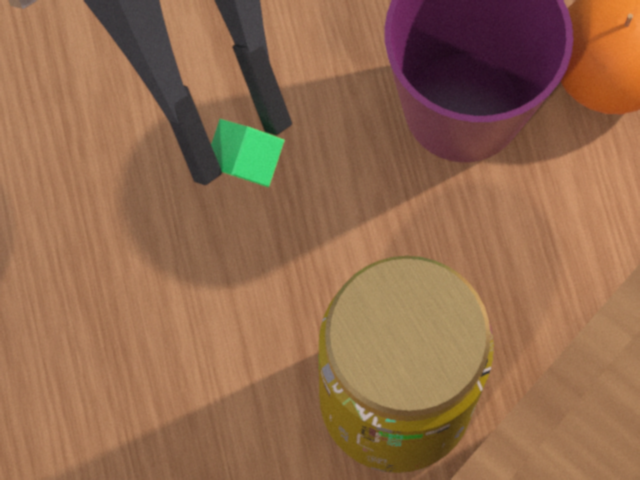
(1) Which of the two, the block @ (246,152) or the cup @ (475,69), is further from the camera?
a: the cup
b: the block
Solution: a
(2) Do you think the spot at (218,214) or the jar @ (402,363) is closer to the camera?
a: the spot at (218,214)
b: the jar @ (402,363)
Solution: b
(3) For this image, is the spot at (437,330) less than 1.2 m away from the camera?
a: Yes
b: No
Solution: a
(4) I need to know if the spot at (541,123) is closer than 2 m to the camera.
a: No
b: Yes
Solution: b
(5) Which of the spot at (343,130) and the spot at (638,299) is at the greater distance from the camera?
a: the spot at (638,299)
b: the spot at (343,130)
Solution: b
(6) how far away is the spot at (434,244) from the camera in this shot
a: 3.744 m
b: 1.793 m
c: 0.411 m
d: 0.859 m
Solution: d
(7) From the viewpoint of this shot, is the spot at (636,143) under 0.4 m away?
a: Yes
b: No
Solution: b
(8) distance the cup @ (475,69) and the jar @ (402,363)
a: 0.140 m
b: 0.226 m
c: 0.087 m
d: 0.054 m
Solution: b
